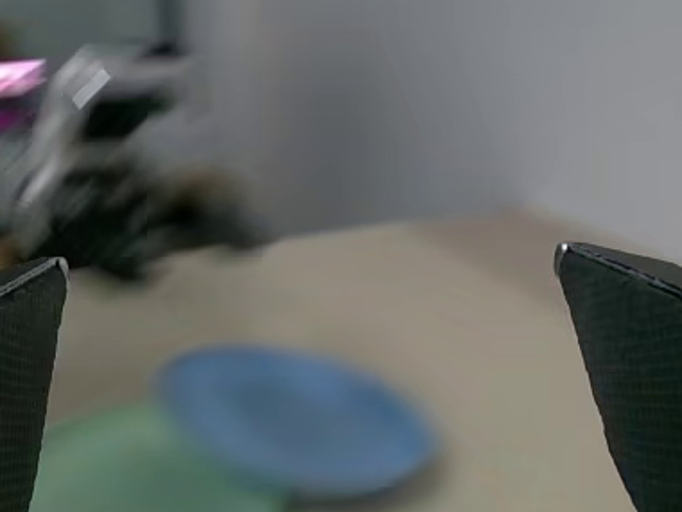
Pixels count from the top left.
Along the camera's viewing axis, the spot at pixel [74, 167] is 38.6 centimetres out.
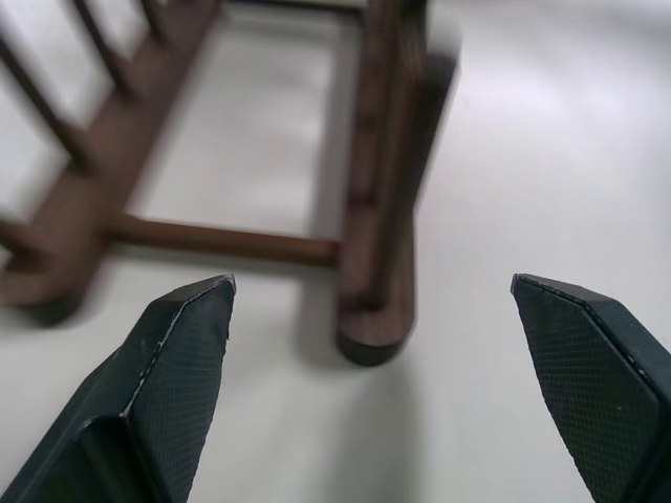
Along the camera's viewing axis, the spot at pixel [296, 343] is 12.8 centimetres out.
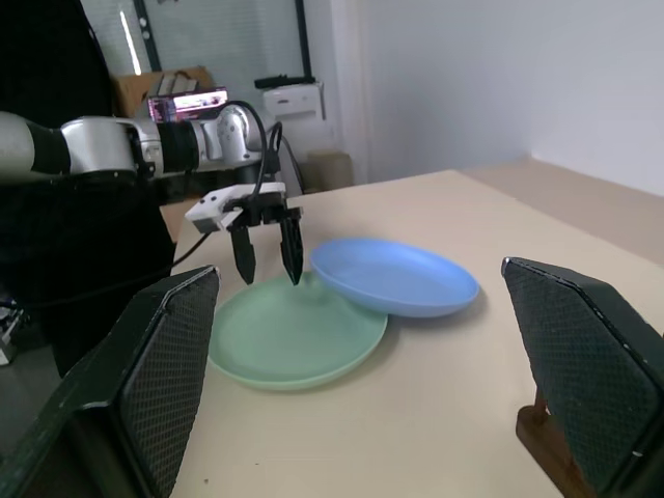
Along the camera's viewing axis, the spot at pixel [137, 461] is 6.0 centimetres out.
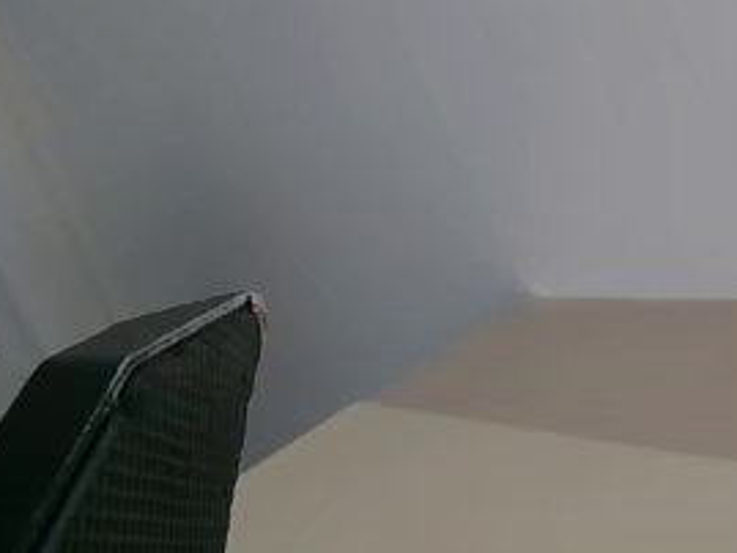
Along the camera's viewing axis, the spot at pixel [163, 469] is 7.9 centimetres out.
